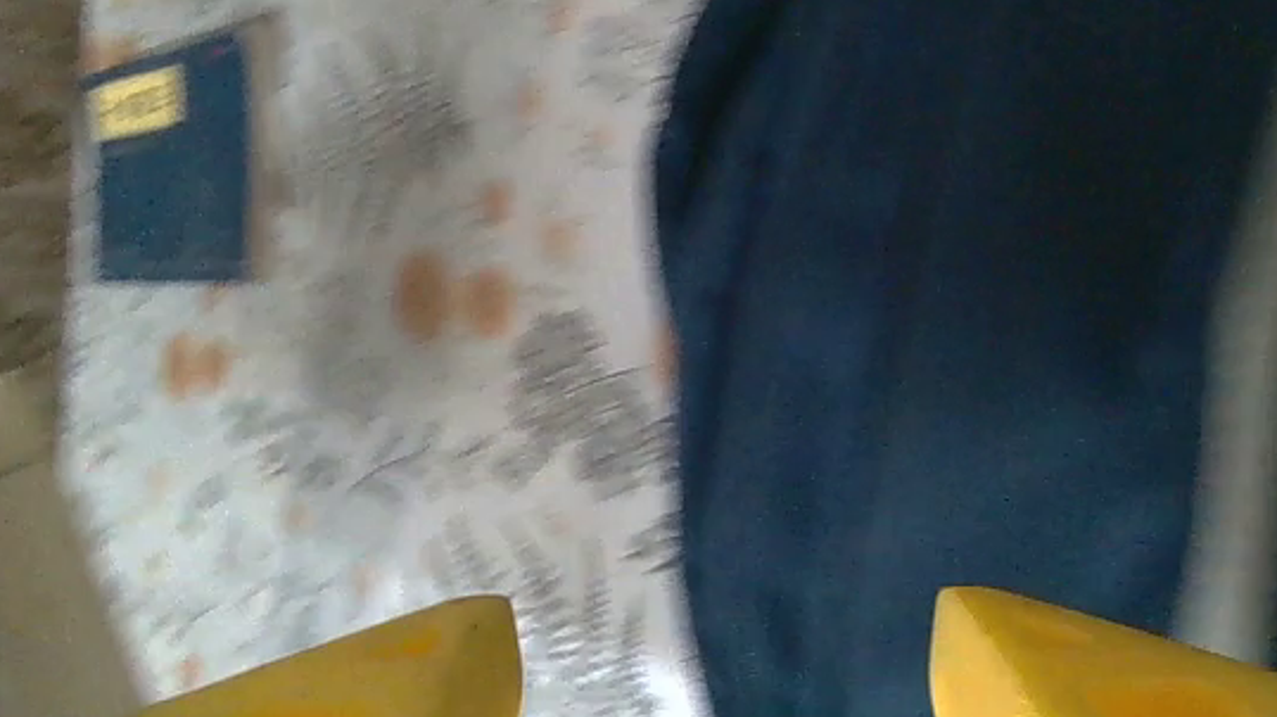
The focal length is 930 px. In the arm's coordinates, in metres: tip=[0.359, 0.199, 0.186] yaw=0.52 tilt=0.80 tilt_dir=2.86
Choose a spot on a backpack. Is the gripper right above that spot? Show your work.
Backpack: pixel (1017, 188)
Spot straight below the gripper: (942, 547)
Gap right in the image ≈ 0.014 m
Gap up in the image ≈ 0.052 m
Image right, in the arm's axes = (cos(yaw), sin(yaw)) = (cos(0.52), sin(0.52)) = (0.868, 0.497)
Image up, in the arm's axes = (-sin(yaw), cos(yaw)) = (-0.497, 0.868)
Move = gap right × image right + gap up × image up = 0.014 × (0.868, 0.497) + 0.052 × (-0.497, 0.868) = (-0.014, 0.052) m
New position = tip + move = (0.359, 0.199) + (-0.014, 0.052) = (0.345, 0.251) m
Length of the move = √((-0.014)² + 0.052²) = 0.054 m
Lined up (within 0.02 m)? 0.054 ≥ 0.02, so no
